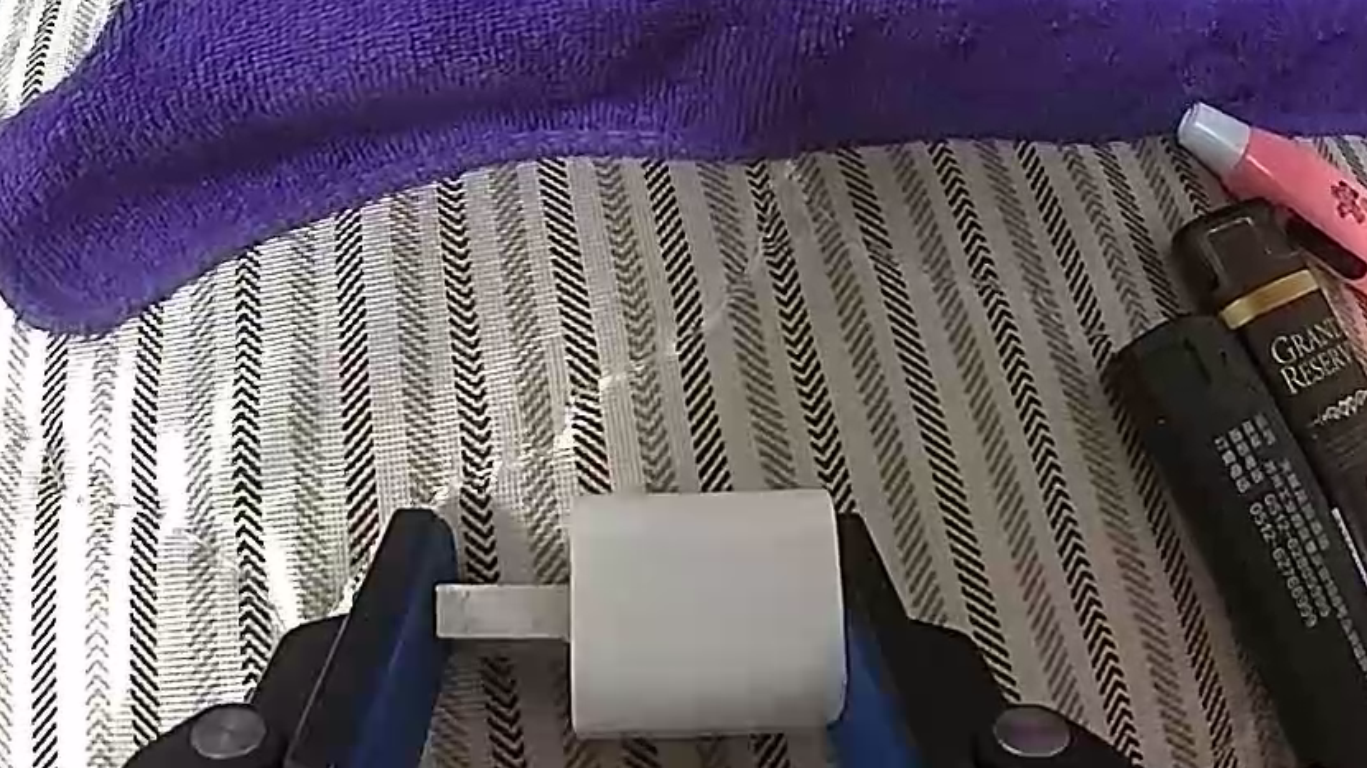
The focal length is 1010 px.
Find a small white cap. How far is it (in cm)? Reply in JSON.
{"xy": [1214, 139], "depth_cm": 15.5}
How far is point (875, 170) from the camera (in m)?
0.158
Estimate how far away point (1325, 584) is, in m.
0.114
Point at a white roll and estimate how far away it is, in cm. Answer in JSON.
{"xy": [702, 599], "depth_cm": 9.8}
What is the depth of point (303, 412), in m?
0.134
